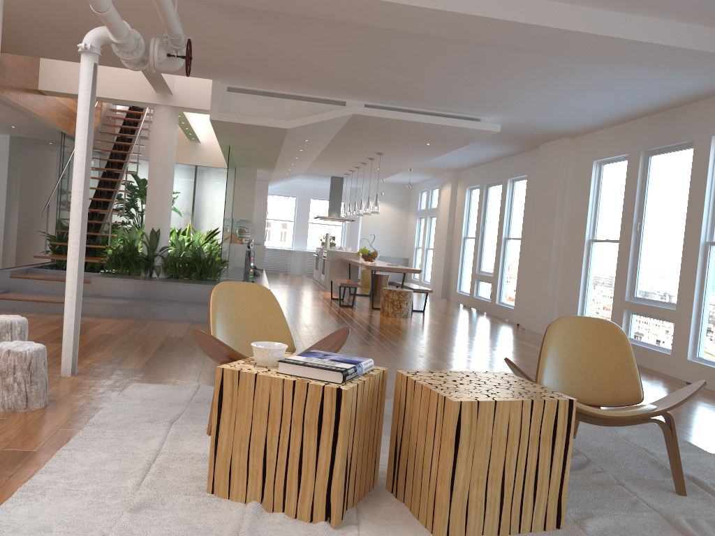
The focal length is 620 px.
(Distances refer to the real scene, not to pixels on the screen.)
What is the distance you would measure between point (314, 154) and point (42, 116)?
4.33m

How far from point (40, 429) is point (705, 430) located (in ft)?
13.2

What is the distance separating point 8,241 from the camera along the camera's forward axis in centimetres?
1090

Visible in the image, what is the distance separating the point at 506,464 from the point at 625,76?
436 centimetres

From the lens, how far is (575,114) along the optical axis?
7008 mm

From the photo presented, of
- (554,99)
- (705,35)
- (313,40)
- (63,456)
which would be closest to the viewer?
(63,456)

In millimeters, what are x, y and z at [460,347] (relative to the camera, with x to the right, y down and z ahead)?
(1120, 870, 6735)

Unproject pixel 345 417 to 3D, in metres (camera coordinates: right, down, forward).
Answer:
(-0.04, 0.54, 2.24)

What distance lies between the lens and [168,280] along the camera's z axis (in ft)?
25.3

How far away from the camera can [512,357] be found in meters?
6.39

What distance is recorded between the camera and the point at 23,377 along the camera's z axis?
129 inches

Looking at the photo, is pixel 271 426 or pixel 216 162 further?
pixel 216 162

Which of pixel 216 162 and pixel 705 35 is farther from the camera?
pixel 216 162

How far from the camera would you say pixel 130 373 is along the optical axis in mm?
4307

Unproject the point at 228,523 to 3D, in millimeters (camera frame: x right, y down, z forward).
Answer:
(-461, 913, 2214)

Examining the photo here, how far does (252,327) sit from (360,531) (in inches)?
70.5

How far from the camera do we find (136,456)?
276cm

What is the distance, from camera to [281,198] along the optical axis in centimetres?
1705

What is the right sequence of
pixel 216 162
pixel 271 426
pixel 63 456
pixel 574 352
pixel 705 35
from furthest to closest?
pixel 216 162 → pixel 705 35 → pixel 574 352 → pixel 63 456 → pixel 271 426

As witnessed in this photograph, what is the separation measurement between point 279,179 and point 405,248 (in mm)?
4296

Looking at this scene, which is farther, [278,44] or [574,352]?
[278,44]

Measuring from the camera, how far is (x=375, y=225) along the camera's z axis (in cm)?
1684

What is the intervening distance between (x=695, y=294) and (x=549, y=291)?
8.82ft
